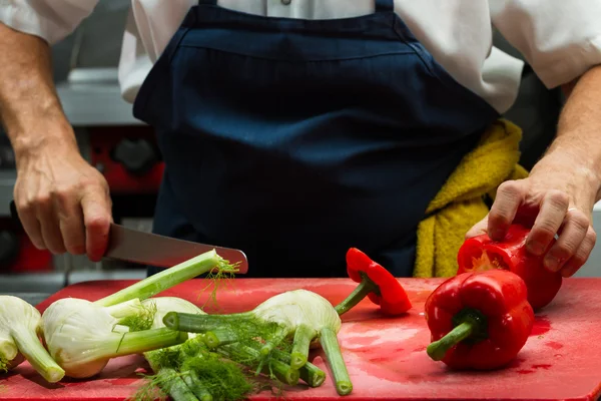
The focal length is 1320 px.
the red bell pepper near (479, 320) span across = 0.09 m.
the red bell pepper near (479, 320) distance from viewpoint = 1.12 m.
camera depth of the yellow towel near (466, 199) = 1.48 m.
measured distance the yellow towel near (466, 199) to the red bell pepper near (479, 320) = 0.38 m.
